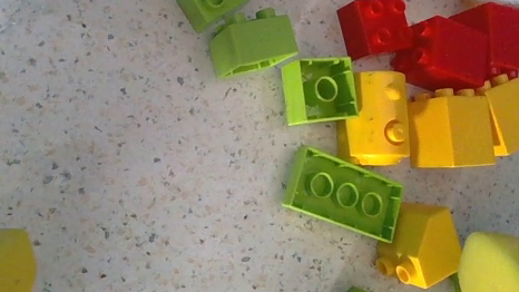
Input: Suppose someone exchanges the positions of the long green lego at (245, 45) and the small yellow brick at (371, 138); where would the long green lego at (245, 45) sit relative to the small yellow brick at (371, 138) in the photo, left or right?
Output: right
Input: If the camera panned left, would the small yellow brick at (371, 138)'s distance from the centre of the view grow?
Output: yes
Input: Scanning the photo from top to bottom, which of the long green lego at (245, 45) or the small yellow brick at (371, 138) would you reach last?
Output: the small yellow brick
